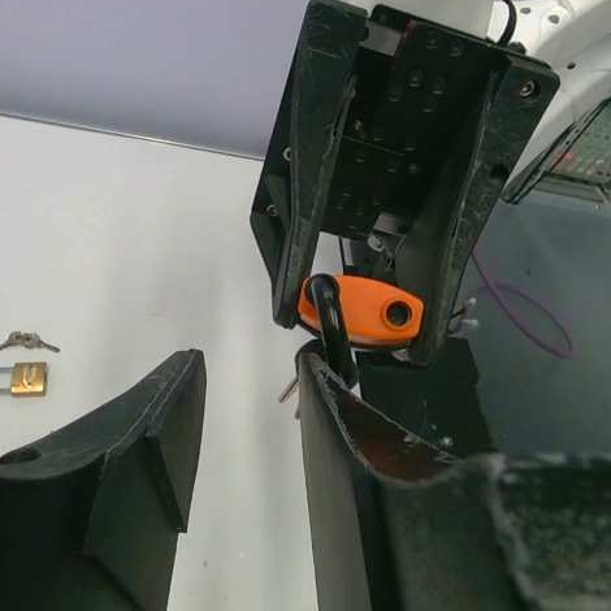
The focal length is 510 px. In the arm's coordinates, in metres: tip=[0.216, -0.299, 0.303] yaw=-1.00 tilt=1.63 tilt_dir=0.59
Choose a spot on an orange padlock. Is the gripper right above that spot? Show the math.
Orange padlock: at (382, 315)
Spot straight below the gripper: (175, 595)
Gap right in the picture ~ 0.046 m
Gap up in the picture ~ 0.027 m
Picture right, in the arm's axes = (cos(yaw), sin(yaw)) = (cos(-1.00), sin(-1.00)) = (0.540, -0.841)
Picture up, in the arm's axes = (-sin(yaw), cos(yaw)) = (0.841, 0.540)
Move = gap right * picture right + gap up * picture up = 0.046 * (0.540, -0.841) + 0.027 * (0.841, 0.540) = (0.048, -0.024) m
Target = tip + move = (0.216, -0.299) + (0.048, -0.024) = (0.264, -0.323) m
Length of the move = sqrt(0.048**2 + (-0.024)**2) = 0.054 m
Lined up (within 0.02 m)? 0.054 >= 0.02, so no
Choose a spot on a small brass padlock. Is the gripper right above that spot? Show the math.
Small brass padlock: at (30, 376)
Spot straight below the gripper: (175, 595)
Gap right in the picture ~ -0.147 m
Gap up in the picture ~ 0.155 m
Picture right, in the arm's axes = (cos(yaw), sin(yaw)) = (cos(-1.00), sin(-1.00)) = (0.540, -0.841)
Picture up, in the arm's axes = (-sin(yaw), cos(yaw)) = (0.841, 0.540)
Move = gap right * picture right + gap up * picture up = -0.147 * (0.540, -0.841) + 0.155 * (0.841, 0.540) = (0.051, 0.207) m
Target = tip + move = (0.216, -0.299) + (0.051, 0.207) = (0.267, -0.092) m
Length of the move = sqrt(0.051**2 + 0.207**2) = 0.213 m
Lined up (within 0.02 m)? 0.213 >= 0.02, so no
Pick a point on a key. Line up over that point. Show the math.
Key: at (16, 338)
Spot straight below the gripper: (175, 595)
Gap right in the picture ~ -0.173 m
Gap up in the picture ~ 0.197 m
Picture right, in the arm's axes = (cos(yaw), sin(yaw)) = (cos(-1.00), sin(-1.00)) = (0.540, -0.841)
Picture up, in the arm's axes = (-sin(yaw), cos(yaw)) = (0.841, 0.540)
Move = gap right * picture right + gap up * picture up = -0.173 * (0.540, -0.841) + 0.197 * (0.841, 0.540) = (0.072, 0.252) m
Target = tip + move = (0.216, -0.299) + (0.072, 0.252) = (0.288, -0.047) m
Length of the move = sqrt(0.072**2 + 0.252**2) = 0.262 m
Lined up already (within 0.02 m)? 0.262 >= 0.02, so no
